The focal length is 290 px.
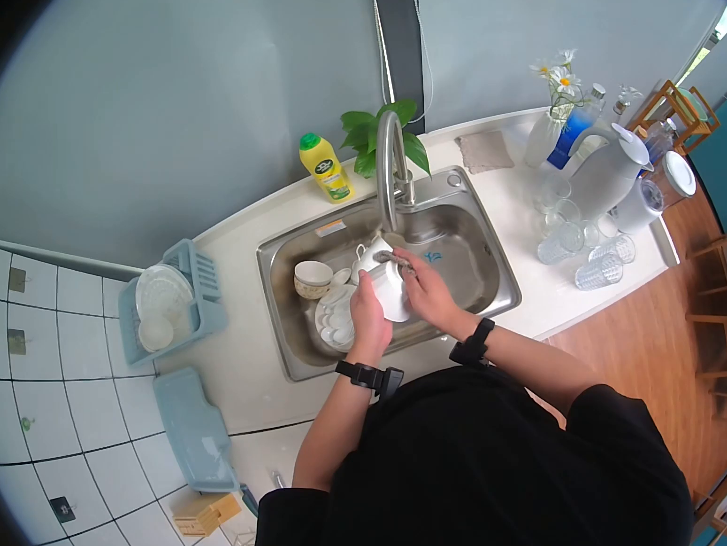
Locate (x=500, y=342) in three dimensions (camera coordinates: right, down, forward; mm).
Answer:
(204, 103, 388)

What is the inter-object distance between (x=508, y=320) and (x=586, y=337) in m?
1.048

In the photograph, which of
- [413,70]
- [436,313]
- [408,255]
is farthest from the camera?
[413,70]

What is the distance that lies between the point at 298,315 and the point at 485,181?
2.192 ft

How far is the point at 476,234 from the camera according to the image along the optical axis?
717 millimetres

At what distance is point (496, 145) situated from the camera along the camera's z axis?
67.9 cm

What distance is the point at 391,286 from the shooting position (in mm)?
485

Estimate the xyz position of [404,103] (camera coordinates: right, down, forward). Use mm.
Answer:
(85, -390, 576)

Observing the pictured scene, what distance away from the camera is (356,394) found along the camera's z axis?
420mm

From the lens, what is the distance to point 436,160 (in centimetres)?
72.1

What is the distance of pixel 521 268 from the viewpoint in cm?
62.3

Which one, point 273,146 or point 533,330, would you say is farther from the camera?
point 273,146

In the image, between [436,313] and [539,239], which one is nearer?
[436,313]

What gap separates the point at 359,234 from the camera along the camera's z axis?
0.973m

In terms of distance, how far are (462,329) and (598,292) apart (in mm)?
459

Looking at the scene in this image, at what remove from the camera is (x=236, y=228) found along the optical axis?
784mm

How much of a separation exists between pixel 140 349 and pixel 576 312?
126.9 centimetres

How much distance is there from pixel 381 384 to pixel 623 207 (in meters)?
0.767

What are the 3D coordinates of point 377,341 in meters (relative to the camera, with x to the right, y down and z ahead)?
(0.022, 0.111, 0.459)

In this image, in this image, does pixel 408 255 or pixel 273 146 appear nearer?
pixel 408 255

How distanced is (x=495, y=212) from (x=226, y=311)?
2.550ft

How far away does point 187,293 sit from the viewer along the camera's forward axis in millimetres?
711

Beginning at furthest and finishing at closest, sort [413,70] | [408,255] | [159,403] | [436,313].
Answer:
1. [159,403]
2. [413,70]
3. [408,255]
4. [436,313]
